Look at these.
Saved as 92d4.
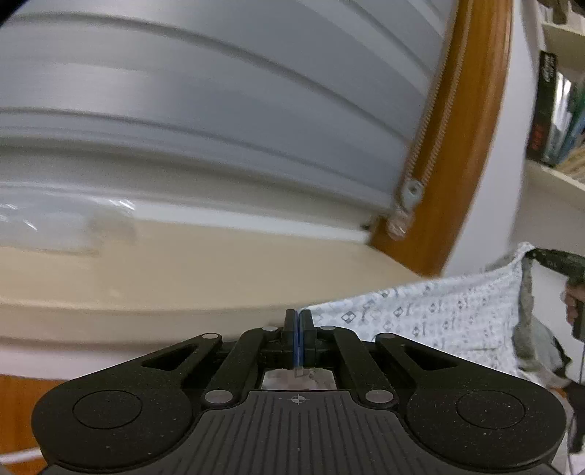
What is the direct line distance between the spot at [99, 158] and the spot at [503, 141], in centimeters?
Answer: 69.0
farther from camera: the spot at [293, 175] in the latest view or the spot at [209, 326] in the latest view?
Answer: spot at [293, 175] in the latest view
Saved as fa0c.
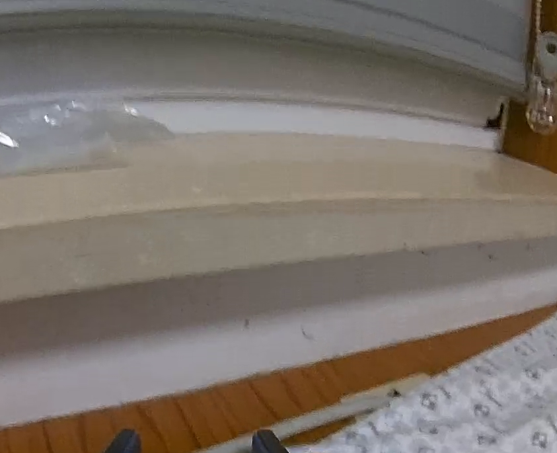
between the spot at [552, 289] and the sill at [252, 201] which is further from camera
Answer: spot at [552, 289]
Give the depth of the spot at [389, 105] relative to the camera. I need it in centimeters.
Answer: 36.6
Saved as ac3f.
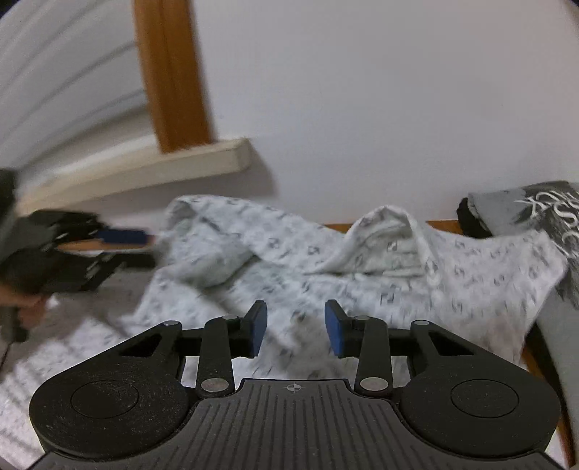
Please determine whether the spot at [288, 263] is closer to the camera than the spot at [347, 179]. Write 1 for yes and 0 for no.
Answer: 1
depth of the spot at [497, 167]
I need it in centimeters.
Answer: 26.2
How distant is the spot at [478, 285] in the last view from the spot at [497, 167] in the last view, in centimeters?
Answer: 21.0
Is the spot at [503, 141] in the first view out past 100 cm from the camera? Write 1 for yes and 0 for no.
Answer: 0
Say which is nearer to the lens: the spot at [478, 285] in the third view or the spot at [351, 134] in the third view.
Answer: spot at [478, 285] in the third view
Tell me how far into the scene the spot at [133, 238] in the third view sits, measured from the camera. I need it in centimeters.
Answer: 22.1
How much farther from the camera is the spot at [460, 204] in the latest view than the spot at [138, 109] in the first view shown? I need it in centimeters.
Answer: 11.1
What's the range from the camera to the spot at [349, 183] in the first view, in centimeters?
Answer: 33.2
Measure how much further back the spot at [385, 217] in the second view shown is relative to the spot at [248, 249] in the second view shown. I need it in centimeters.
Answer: 3.1
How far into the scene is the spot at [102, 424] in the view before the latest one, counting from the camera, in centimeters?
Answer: 20.9
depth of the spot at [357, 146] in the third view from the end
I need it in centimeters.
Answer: 31.7
